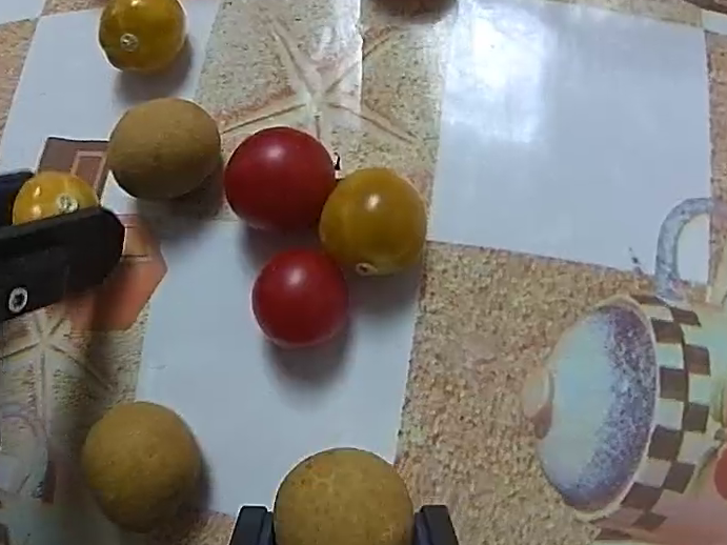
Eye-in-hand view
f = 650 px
Someone behind the camera is looking at the yellow tomato @ 54,190. Which way should they turn their head to see the red tomato @ 282,177, left or right?
[A] left [B] right
=> [B] right
If you cut out the yellow tomato @ 54,190 and the red tomato @ 282,177 and pasted them in a row reversing their left-to-right order, which would be leftmost, the yellow tomato @ 54,190 or the red tomato @ 282,177?
[A] the red tomato [B] the yellow tomato
=> [A] the red tomato
Working up from the photo's lower edge, would the tan round fruit @ 341,509 be met sooner than the yellow tomato @ 54,190?
[A] yes [B] no
=> [A] yes
